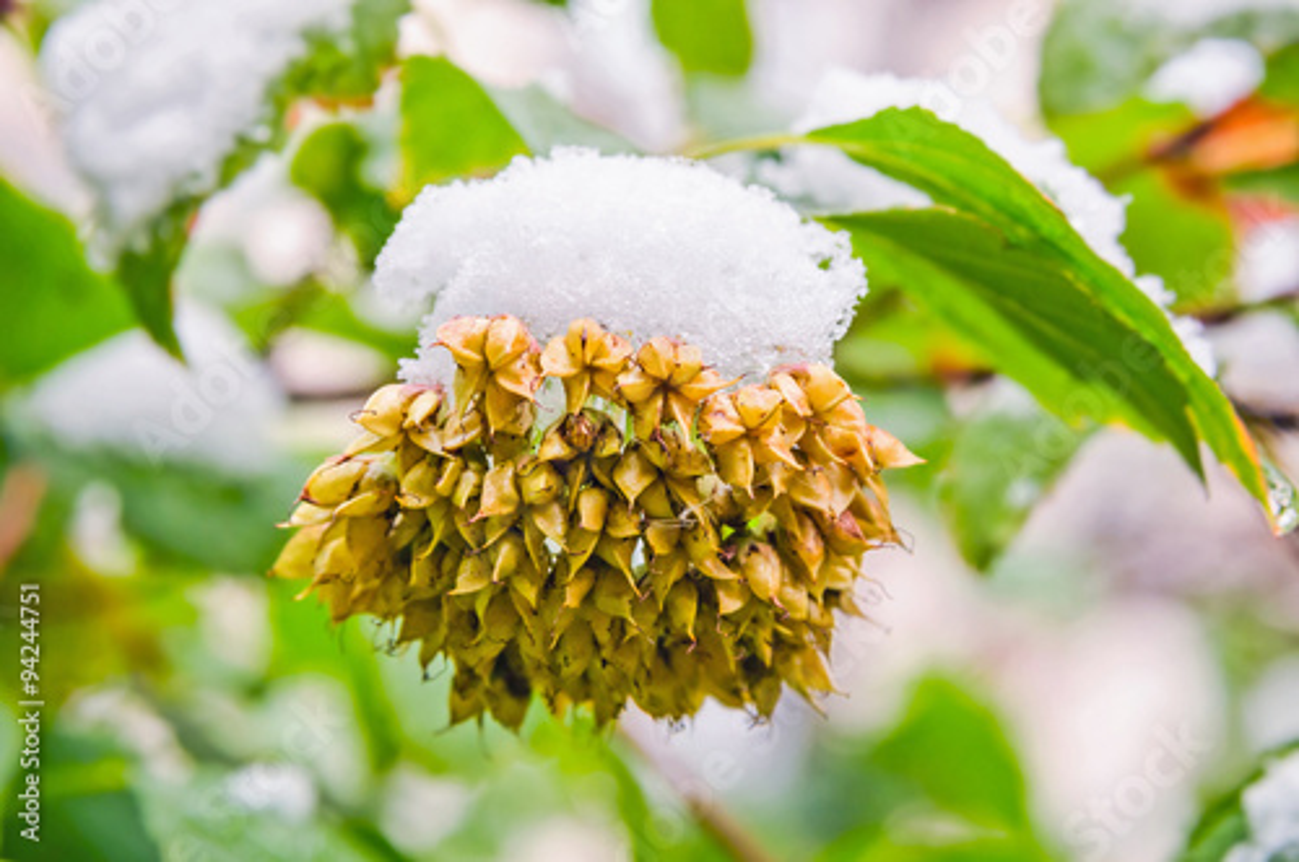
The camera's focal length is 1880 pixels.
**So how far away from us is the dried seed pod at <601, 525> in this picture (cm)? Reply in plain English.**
Seen from the camera, the dried seed pod at <601, 525> lies at a depth of 13.4 cm.

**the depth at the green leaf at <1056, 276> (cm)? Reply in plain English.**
The distance from the camera to the green leaf at <1056, 276> is 14.9 cm.

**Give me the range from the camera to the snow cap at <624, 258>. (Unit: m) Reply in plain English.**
Looking through the camera, the snow cap at <624, 258> is about 0.141 m away.

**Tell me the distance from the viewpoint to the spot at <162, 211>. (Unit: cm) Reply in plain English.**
From the viewpoint of this photo, the spot at <162, 211> is 17.2 cm away.

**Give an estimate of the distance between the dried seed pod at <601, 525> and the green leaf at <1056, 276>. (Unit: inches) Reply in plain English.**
distance from the dried seed pod at <601, 525> to the green leaf at <1056, 276> is roughly 1.7 in

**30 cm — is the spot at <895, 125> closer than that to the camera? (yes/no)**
yes

